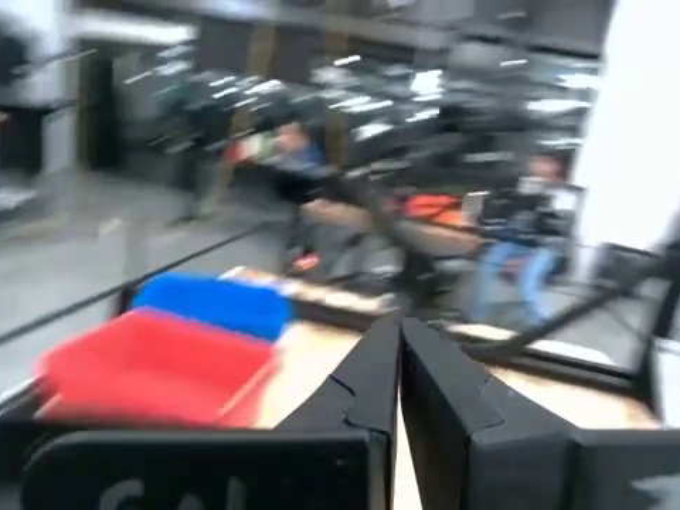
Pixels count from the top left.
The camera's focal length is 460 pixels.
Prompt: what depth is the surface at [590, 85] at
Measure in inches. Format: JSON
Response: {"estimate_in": 145.1}

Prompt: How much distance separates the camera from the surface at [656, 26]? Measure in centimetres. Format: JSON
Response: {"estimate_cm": 339.1}

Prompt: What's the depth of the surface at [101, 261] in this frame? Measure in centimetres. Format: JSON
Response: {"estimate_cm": 325.3}

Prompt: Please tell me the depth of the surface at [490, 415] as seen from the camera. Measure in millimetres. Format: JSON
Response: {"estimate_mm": 61}

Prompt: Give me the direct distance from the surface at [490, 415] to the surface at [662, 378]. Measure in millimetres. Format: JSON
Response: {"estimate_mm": 761}

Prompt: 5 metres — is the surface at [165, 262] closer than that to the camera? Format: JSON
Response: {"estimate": true}

